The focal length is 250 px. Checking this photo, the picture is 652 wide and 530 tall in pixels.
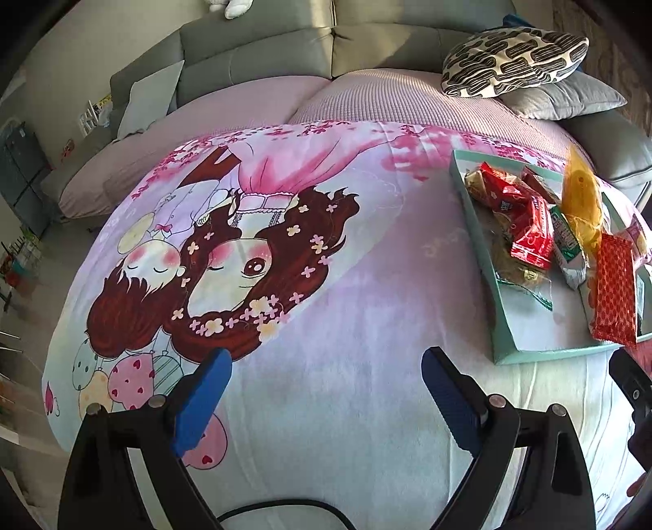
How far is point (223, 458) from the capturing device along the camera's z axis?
5.04 inches

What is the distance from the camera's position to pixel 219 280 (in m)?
0.21

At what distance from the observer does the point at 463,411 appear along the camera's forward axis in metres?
0.07

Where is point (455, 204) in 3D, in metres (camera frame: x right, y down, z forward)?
(0.133, -0.077, 0.221)

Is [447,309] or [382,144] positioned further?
[382,144]

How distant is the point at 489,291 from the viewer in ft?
0.51

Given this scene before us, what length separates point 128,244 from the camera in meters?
0.25

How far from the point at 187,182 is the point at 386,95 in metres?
0.42

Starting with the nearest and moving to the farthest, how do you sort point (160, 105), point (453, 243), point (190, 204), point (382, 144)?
point (453, 243), point (190, 204), point (382, 144), point (160, 105)

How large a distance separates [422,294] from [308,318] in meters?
0.09

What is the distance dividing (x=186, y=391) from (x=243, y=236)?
0.18 metres

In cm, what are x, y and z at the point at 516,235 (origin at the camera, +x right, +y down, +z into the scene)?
(12.8, -3.1, 13.0)

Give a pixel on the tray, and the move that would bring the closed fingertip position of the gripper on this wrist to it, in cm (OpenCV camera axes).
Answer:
(503, 322), offset (11.4, -0.8, -0.2)

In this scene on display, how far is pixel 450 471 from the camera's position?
10.7 centimetres

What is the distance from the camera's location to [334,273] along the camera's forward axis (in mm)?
197

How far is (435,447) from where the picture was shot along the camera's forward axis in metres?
0.12

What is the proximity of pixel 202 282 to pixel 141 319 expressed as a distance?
0.08 meters

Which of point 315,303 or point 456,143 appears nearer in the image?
point 315,303
